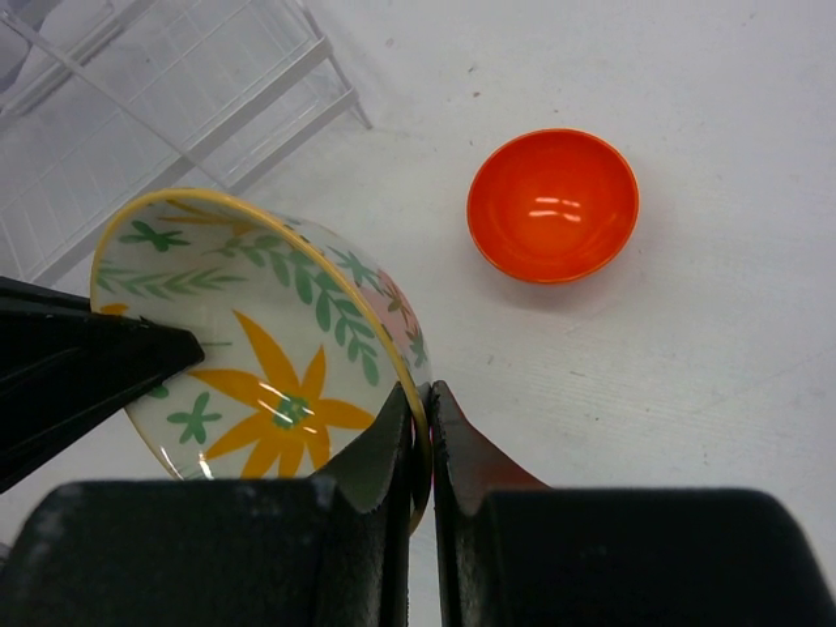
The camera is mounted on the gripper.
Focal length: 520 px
Q1. In the real world, how wide is the orange-red bowl at pixel (x=553, y=201) in centimetres?
A1. Best guess: 11.0 cm.

Q2. Any idea how far the white flower-patterned bowl at pixel (x=308, y=333) is from the orange-red bowl at pixel (x=553, y=201) in centimetres?
A2. Best guess: 24.4 cm.

Q3. Out of the dish rack at pixel (x=132, y=97) and the white flower-patterned bowl at pixel (x=308, y=333), which one is the farther away?
A3. The dish rack is farther.

Q4. How far back from the lens is the orange-red bowl at pixel (x=553, y=201) in centimetres?
A4. It's about 36.6 cm away.

